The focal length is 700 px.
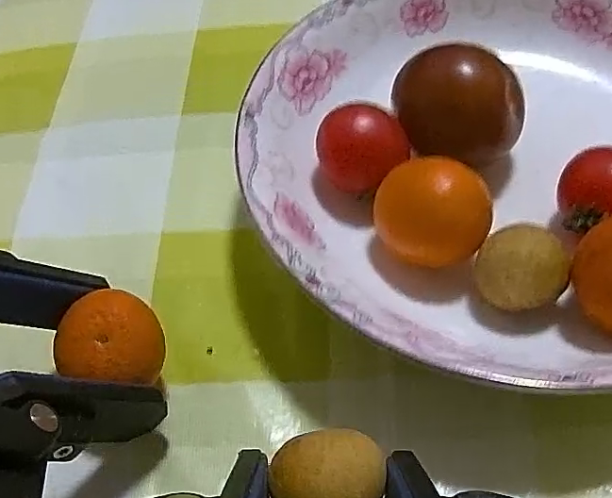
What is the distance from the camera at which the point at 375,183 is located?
0.21 meters

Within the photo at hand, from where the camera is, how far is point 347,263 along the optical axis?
199 millimetres

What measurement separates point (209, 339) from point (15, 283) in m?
0.06

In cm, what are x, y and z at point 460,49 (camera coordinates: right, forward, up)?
(4.7, 20.6, 6.2)

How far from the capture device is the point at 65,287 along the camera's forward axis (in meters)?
0.17

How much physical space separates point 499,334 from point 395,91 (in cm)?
8.3

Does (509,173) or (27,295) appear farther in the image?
(509,173)

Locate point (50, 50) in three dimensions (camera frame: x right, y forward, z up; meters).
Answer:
(-0.116, 0.293, 0.091)

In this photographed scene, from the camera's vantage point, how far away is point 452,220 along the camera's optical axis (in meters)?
0.18

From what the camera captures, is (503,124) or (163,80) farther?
(163,80)

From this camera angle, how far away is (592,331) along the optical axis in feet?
0.58

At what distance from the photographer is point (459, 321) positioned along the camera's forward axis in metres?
0.19

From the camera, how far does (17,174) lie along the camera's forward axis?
0.819ft

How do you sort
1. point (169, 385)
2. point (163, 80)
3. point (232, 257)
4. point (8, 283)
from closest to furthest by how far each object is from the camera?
point (8, 283) → point (169, 385) → point (232, 257) → point (163, 80)

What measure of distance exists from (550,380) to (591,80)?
0.14 meters

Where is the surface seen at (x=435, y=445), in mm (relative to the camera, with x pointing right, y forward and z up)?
(34, 176, -51)

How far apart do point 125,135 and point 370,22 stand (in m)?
0.10

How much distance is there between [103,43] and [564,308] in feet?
0.73

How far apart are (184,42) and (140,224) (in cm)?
9.8

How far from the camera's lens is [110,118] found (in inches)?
10.38

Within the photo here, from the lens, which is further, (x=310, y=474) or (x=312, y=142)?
(x=312, y=142)

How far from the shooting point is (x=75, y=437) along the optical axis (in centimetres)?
14.2

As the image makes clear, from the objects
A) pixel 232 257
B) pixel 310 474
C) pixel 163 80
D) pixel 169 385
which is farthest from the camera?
pixel 163 80
